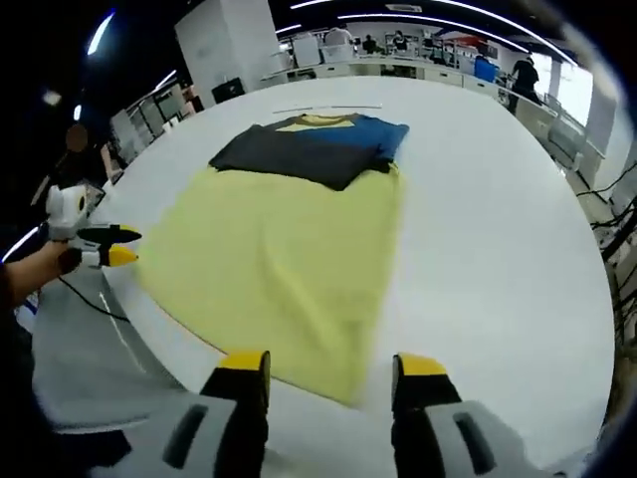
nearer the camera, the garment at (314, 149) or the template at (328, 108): garment
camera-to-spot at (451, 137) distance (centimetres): 26.9
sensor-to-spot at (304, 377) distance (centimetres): 12.2
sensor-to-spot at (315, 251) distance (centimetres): 17.8
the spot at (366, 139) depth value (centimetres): 26.9
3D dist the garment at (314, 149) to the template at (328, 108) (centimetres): 25.2
